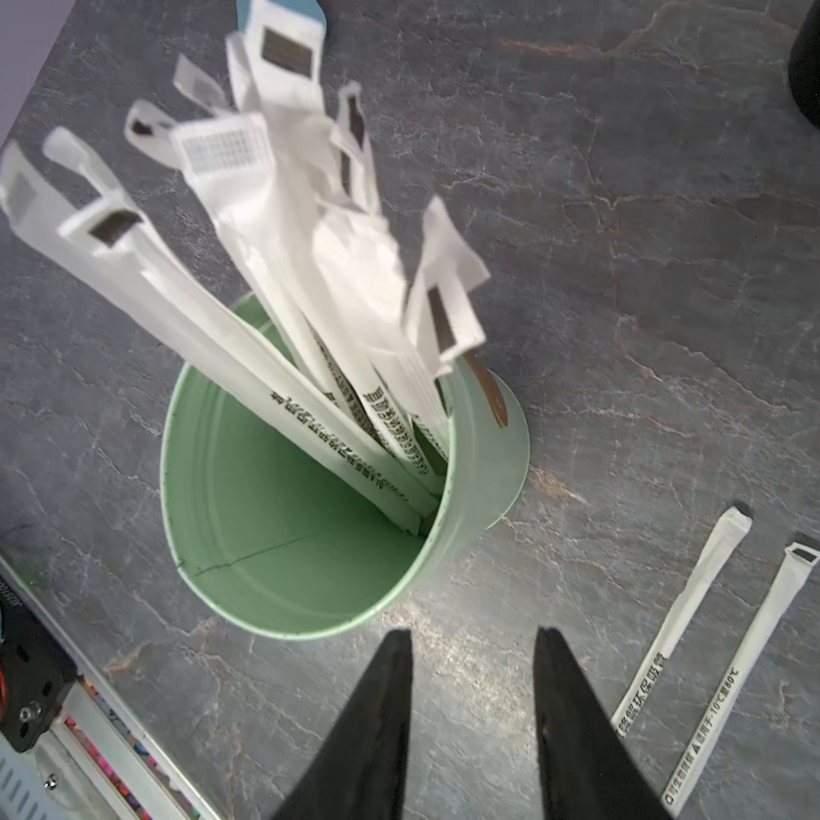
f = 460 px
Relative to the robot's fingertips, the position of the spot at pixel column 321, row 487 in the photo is higher.
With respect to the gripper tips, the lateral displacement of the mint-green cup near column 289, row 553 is 7 cm left.
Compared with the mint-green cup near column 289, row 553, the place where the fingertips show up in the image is lower.
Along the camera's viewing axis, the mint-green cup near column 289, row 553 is 19 cm out.
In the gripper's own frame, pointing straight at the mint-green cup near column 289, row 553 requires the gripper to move down.
